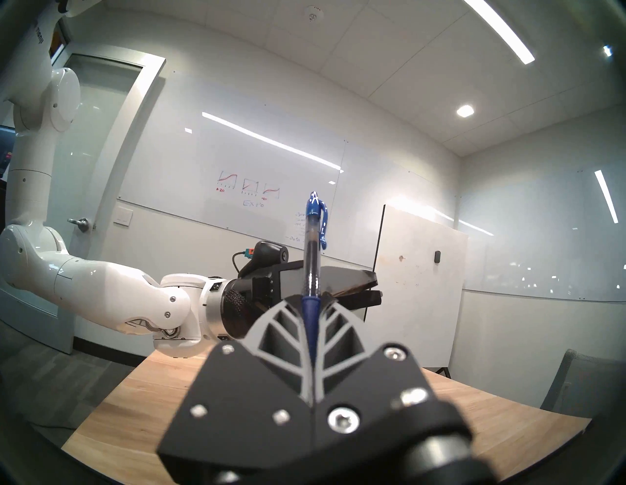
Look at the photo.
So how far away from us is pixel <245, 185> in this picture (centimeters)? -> 200.6 cm, roughly.
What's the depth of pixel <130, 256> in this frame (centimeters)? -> Pixel <130, 256> sits about 165.2 cm away.
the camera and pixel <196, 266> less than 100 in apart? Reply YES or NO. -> YES
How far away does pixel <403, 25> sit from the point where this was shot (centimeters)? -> Roughly 158.8 cm from the viewpoint.
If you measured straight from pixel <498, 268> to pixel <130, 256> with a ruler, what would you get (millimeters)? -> ~3414 mm
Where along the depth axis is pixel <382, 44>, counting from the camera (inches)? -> I'd estimate 72.0 in.
